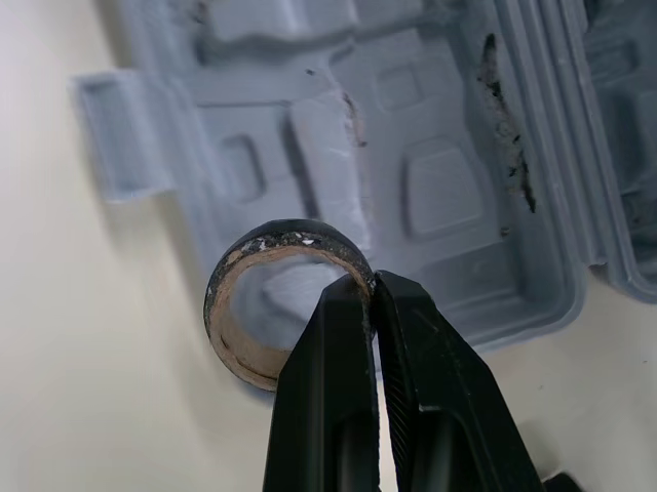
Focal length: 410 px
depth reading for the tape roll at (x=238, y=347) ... 8.9 cm
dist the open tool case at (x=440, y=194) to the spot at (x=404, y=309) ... 7.8 cm
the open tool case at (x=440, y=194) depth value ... 14.3 cm
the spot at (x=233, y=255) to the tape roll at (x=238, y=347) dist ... 2.2 cm
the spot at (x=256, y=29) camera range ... 13.4 cm
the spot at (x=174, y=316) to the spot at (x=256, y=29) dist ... 10.7 cm
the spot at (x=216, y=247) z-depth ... 13.9 cm
